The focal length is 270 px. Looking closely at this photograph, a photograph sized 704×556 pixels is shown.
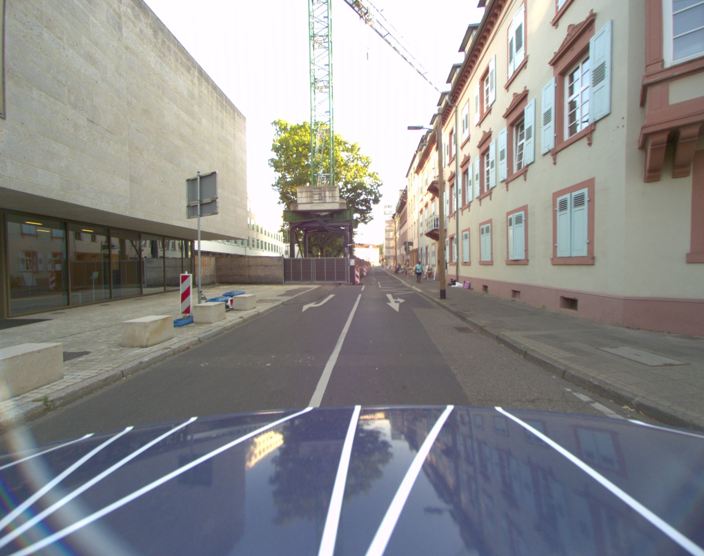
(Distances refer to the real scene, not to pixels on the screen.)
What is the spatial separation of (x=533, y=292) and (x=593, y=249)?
262cm

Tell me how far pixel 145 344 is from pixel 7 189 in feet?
14.4

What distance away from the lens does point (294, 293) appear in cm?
1529

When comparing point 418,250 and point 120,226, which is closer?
point 120,226

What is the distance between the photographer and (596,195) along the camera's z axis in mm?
5938

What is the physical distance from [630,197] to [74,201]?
41.3 feet

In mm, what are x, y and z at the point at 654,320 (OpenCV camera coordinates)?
(5697, 794, 5037)

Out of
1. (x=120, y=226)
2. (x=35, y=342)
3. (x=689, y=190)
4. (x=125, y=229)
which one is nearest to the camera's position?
(x=689, y=190)

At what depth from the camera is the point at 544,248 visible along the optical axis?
25.9 feet

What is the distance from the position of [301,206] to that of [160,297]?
1429cm

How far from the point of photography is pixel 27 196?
5.97 metres

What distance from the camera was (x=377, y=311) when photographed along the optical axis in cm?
955

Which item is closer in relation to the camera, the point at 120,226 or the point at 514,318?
the point at 514,318

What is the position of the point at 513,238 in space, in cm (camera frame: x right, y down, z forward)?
(561, -136, 927)

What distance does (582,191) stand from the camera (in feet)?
20.8

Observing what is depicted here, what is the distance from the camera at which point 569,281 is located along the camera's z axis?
6.91 metres

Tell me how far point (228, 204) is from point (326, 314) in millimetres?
9560

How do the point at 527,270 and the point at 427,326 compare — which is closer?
the point at 427,326

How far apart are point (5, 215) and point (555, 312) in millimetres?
15056

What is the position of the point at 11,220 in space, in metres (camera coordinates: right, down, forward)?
(-10.30, -1.76, 8.48)

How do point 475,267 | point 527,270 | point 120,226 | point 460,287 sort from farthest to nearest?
1. point 460,287
2. point 475,267
3. point 120,226
4. point 527,270

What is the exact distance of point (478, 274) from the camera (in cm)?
1305

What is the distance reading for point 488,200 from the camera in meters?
11.6
